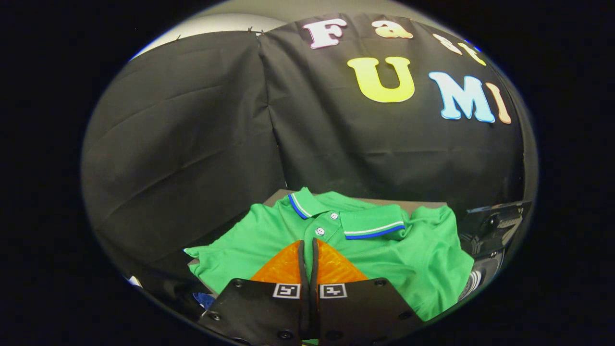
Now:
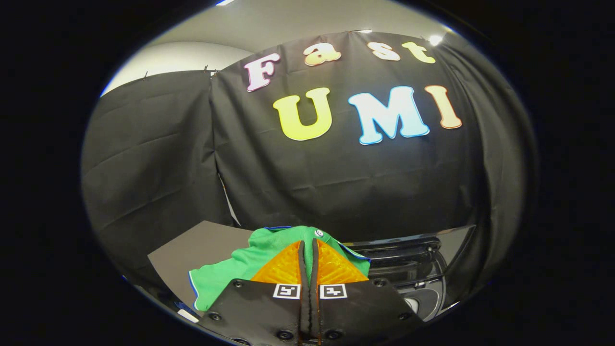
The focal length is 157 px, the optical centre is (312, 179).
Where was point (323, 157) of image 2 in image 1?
[405, 124]
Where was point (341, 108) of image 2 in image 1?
[422, 80]
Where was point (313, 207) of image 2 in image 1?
[385, 176]
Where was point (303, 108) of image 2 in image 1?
[383, 72]
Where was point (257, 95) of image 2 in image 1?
[325, 52]
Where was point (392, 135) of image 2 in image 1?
[468, 115]
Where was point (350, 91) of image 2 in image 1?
[428, 67]
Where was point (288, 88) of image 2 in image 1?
[362, 50]
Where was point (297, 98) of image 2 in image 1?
[375, 61]
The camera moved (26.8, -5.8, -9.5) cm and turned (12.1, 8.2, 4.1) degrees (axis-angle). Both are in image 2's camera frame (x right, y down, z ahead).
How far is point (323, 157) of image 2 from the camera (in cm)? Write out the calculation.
Same point in image 1: (405, 124)
Lens distortion: too large to triangulate
Estimated depth ≈ 80.8 cm
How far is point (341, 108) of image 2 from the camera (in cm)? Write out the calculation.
Same point in image 1: (422, 80)
Lens distortion: too large to triangulate
Estimated depth ≈ 71.9 cm
